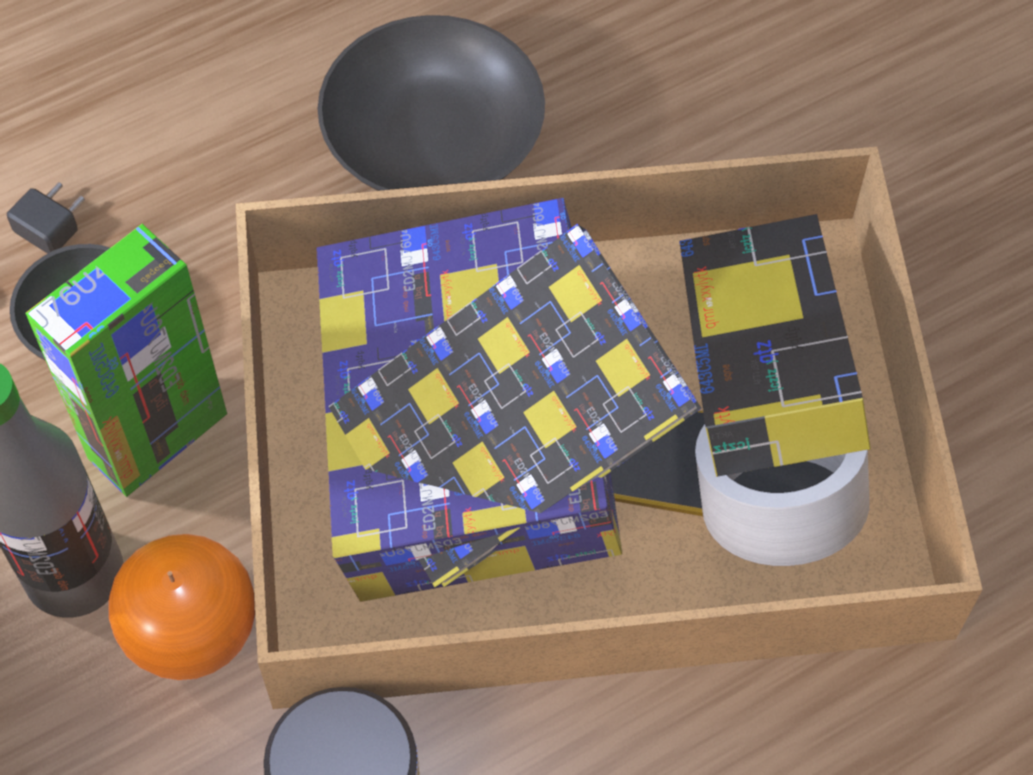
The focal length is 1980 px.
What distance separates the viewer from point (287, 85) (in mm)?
1351

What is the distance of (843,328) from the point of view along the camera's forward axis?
1.14m

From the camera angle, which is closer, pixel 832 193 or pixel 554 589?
pixel 554 589

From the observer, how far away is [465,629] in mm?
1159

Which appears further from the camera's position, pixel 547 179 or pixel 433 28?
pixel 433 28

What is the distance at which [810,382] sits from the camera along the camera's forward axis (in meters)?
1.11

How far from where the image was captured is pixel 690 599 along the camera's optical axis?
46.00 inches

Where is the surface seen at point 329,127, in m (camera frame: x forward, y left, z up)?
(1.301, 0.123, 0.171)

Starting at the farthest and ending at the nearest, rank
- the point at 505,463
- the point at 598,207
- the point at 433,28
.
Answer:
the point at 433,28 → the point at 598,207 → the point at 505,463

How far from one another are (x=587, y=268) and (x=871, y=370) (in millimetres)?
244

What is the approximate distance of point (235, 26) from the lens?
1.38m

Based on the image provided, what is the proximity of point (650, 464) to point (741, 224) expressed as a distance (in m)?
0.19

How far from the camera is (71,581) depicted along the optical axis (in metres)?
1.12

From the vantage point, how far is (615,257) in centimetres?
128.2

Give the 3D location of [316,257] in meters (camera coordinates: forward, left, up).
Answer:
(1.268, 0.128, 0.083)

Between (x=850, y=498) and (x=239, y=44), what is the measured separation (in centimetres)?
54.5

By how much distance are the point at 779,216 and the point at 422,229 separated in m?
0.24
